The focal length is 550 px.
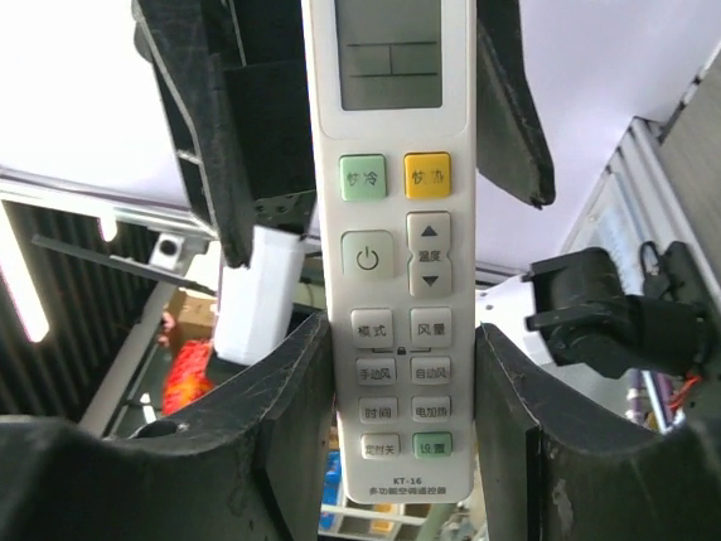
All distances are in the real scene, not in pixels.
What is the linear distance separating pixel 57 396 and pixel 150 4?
3818 mm

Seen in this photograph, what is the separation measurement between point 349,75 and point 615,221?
597mm

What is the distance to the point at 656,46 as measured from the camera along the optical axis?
0.567m

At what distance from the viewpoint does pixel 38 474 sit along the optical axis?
1.37 inches

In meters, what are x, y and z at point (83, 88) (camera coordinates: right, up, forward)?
(-0.334, 0.221, 0.694)

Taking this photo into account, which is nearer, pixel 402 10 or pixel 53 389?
pixel 402 10

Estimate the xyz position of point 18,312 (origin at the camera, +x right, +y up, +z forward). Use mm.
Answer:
(-1760, -214, 3008)

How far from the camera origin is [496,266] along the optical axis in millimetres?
824

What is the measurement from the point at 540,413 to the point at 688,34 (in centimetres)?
64.3

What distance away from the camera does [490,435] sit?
99 mm

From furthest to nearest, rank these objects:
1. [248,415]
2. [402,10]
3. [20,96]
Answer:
[20,96], [402,10], [248,415]

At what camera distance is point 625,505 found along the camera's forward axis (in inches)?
1.75

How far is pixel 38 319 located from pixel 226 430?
3.374m

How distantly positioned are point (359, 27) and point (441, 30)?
0.018 meters

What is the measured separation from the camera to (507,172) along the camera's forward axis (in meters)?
0.154

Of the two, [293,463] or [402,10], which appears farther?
[402,10]

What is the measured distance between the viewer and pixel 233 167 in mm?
141

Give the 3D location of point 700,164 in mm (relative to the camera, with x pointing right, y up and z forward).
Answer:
(322, 100, 481)

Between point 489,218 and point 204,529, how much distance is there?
74.1cm

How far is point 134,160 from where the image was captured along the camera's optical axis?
2.504 ft

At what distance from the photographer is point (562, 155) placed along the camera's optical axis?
2.241ft

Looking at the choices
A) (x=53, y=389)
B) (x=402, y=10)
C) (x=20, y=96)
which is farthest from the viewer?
(x=53, y=389)

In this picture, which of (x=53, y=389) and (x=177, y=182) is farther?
(x=53, y=389)
